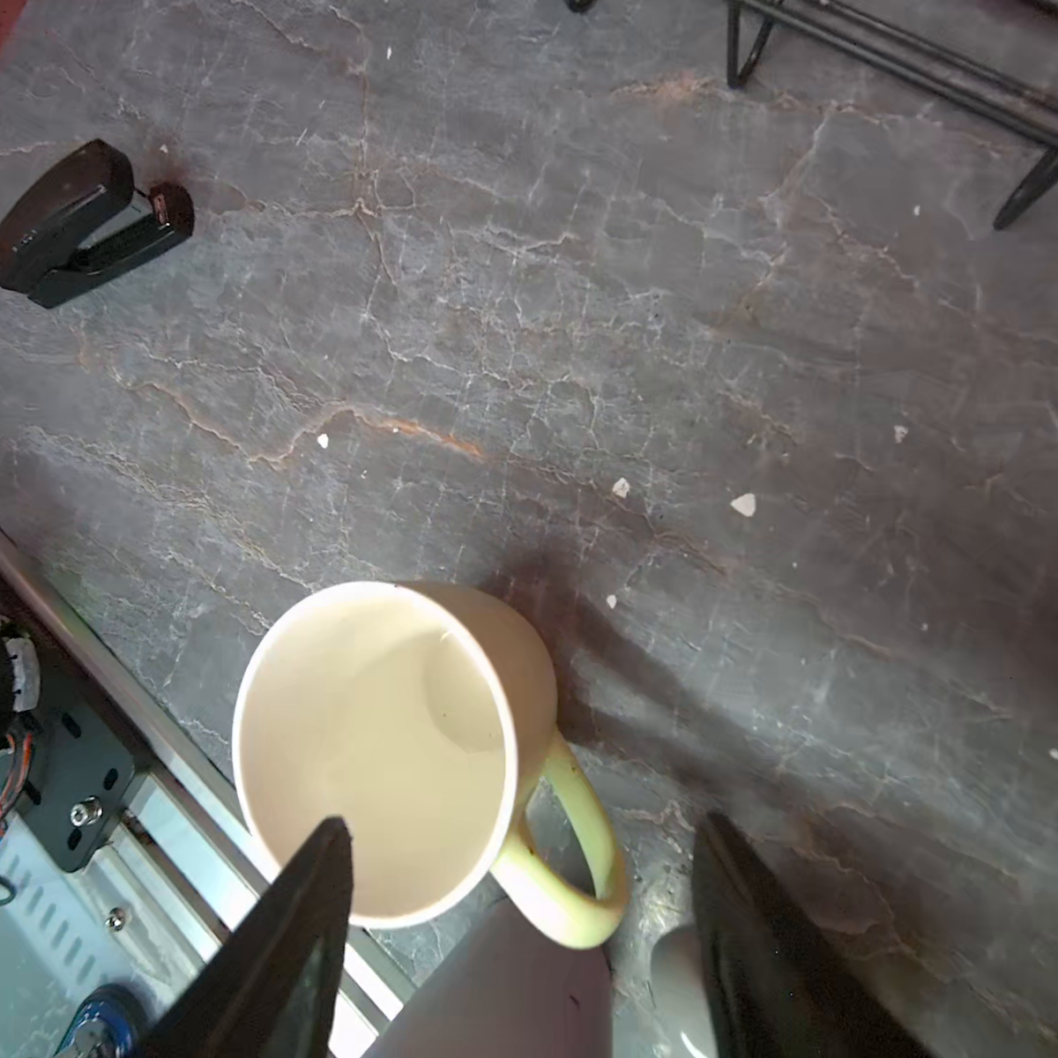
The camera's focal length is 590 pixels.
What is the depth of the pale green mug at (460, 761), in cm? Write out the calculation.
Physical span ≈ 11.6 cm
Edge pixels: (232, 737), (584, 774)
Apparent span = √((584 - 232)² + (774 - 737)²) = 354 px
Distance = focal length · physical span / apparent span = 590 · 11.6 / 354 = 19.3 cm
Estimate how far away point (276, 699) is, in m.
0.174
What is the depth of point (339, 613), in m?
0.171
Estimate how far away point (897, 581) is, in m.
0.218
